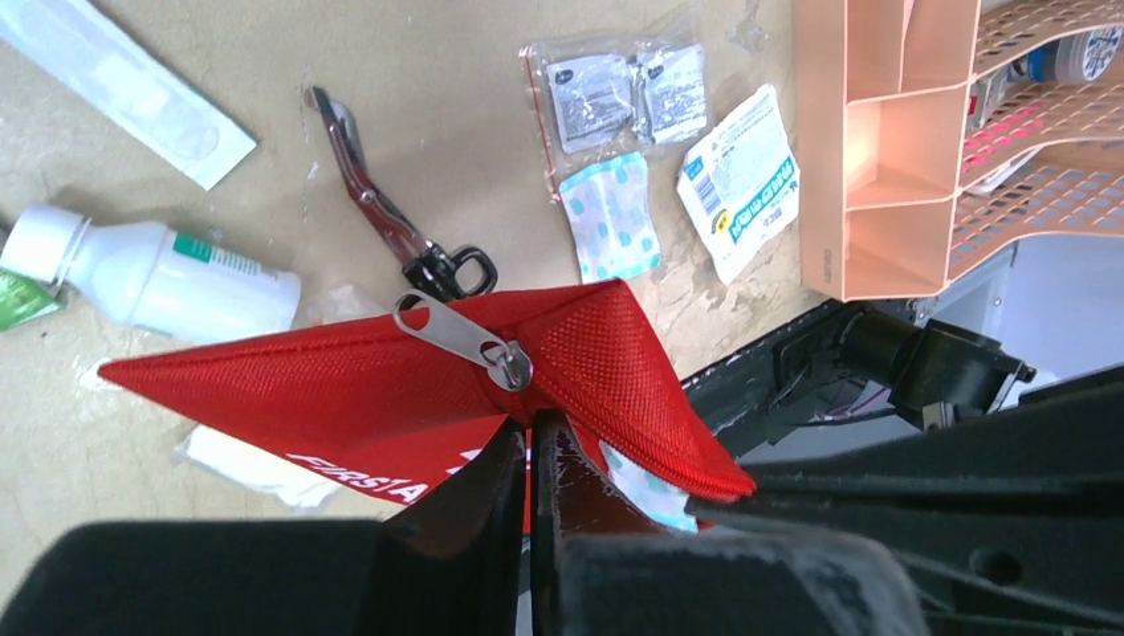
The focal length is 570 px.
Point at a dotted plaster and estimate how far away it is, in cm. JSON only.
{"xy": [611, 215], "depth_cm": 37.1}
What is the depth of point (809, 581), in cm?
3.2
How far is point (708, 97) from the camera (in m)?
0.378
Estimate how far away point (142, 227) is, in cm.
23.1
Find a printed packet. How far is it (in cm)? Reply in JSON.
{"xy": [744, 179], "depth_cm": 40.0}
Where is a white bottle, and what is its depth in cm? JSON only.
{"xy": [147, 273], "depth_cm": 22.4}
